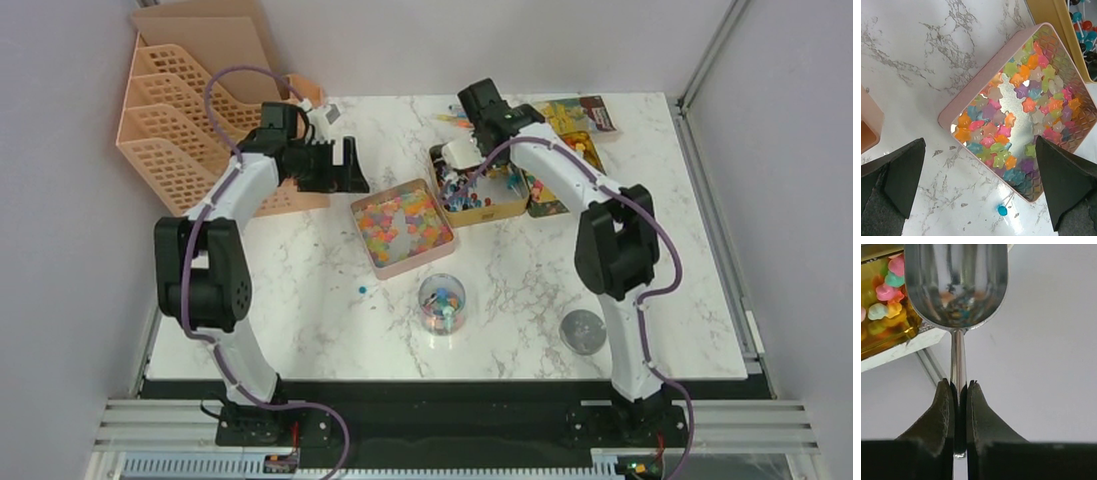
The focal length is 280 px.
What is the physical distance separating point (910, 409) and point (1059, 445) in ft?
1.925

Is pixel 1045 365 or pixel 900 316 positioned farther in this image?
pixel 1045 365

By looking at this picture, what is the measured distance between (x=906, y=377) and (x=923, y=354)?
68 mm

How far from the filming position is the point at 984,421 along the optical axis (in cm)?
9.0

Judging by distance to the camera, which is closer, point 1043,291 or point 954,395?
point 954,395

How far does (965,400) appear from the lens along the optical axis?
111 mm

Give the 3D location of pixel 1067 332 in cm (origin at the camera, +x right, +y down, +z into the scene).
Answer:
(11.7, -4.0, 37.0)

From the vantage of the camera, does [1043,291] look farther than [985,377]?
No

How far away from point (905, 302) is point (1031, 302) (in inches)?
7.11

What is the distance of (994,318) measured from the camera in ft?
1.530

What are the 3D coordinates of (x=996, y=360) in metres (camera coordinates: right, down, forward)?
(0.030, -0.002, 0.496)

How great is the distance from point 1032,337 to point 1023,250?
0.127 metres

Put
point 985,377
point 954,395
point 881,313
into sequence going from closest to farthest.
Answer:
point 954,395, point 881,313, point 985,377

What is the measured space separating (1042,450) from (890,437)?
56.6 cm

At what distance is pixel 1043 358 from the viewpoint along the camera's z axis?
41.5cm

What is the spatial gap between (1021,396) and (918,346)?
0.236 m

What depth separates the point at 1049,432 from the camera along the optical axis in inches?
17.75

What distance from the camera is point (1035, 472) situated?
0.108 ft

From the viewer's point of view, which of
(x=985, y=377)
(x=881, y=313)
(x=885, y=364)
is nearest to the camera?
(x=881, y=313)

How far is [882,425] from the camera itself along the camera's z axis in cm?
55.2

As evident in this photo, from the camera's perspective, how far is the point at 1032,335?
416 millimetres

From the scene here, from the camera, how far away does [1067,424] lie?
1.374 ft

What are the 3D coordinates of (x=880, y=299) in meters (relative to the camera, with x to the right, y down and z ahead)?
(-0.105, -0.067, 0.285)
